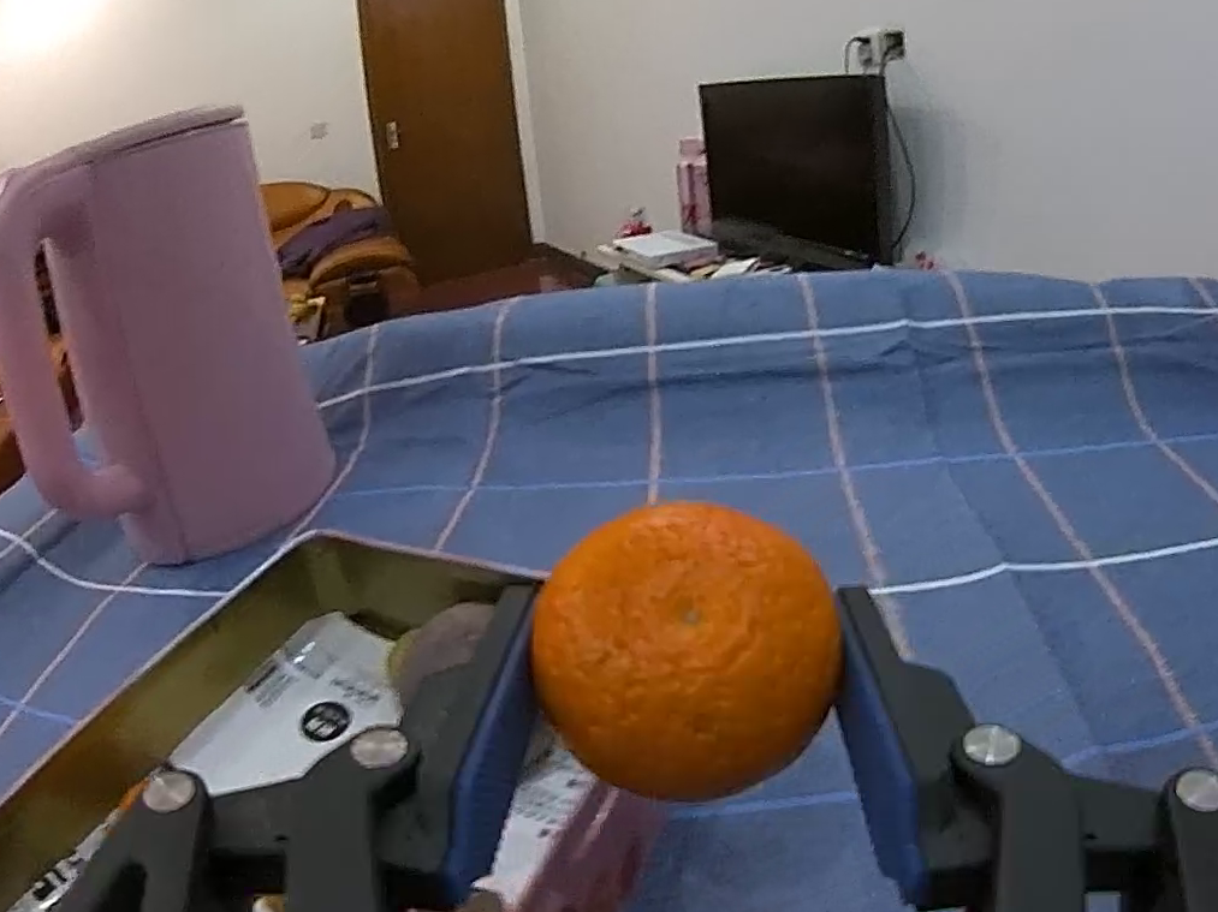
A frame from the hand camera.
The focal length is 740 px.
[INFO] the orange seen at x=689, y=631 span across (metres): 0.044
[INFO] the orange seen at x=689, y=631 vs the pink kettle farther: pink kettle
